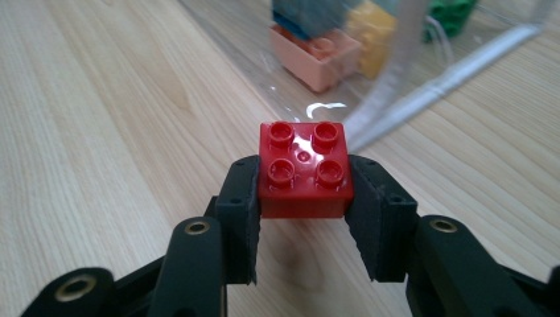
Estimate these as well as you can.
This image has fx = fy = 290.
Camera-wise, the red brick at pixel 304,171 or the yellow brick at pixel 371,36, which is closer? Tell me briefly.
The red brick, by the look of it.
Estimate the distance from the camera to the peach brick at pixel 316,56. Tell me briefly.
0.162 m.
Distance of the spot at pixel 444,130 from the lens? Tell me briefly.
Maybe 0.159 m.
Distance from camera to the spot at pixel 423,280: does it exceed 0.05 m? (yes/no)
Yes
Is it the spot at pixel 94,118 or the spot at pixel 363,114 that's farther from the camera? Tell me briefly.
It would be the spot at pixel 94,118.
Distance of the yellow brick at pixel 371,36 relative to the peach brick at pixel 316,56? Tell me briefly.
Around 0.033 m, point to point.
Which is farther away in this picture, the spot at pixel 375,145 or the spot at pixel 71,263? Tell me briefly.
Farther: the spot at pixel 375,145
